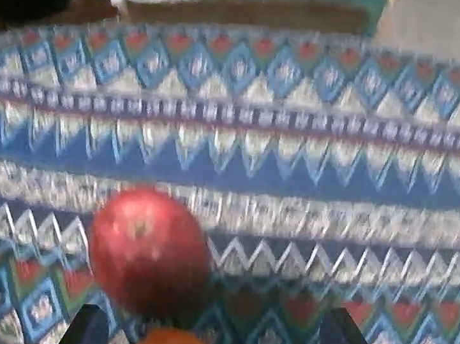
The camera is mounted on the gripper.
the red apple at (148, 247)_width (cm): 6
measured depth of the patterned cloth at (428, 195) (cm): 27
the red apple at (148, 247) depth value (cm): 20
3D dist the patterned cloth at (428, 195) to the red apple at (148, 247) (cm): 21
